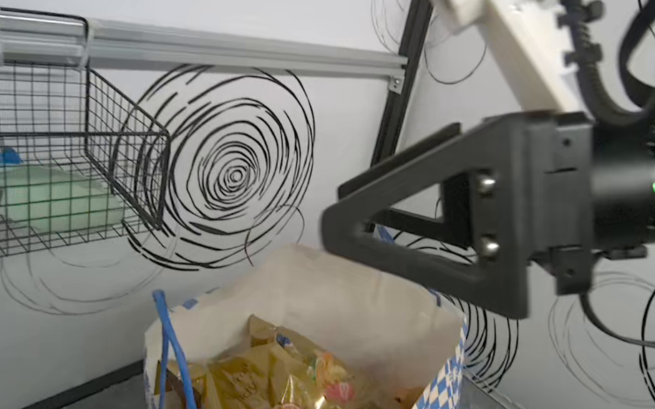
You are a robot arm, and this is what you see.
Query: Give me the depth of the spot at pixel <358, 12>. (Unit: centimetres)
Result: The depth is 74 centimetres.
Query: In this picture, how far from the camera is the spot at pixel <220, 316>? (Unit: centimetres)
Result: Approximately 48 centimetres.
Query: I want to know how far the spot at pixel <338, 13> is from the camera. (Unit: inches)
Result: Maybe 28 inches.
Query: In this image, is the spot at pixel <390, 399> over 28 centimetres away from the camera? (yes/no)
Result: Yes.
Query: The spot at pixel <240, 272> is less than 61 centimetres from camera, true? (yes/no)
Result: No.
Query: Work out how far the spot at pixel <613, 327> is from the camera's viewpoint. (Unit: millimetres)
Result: Estimated at 661 millimetres.
